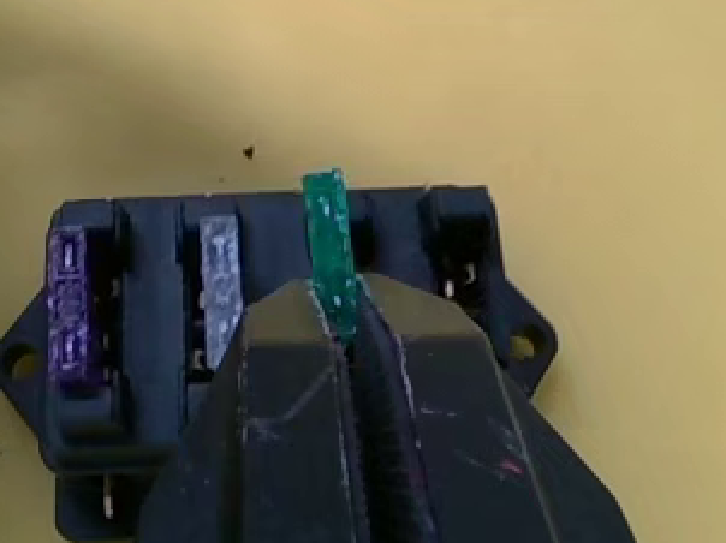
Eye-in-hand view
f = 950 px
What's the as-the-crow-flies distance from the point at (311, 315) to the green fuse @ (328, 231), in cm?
2.0 cm.

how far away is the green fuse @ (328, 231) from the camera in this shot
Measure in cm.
10.5 cm.

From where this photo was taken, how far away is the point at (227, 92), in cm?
15.8 cm.

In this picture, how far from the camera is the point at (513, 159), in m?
0.157 m.

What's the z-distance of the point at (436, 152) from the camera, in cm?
15.7 cm.

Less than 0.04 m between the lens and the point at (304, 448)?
No.

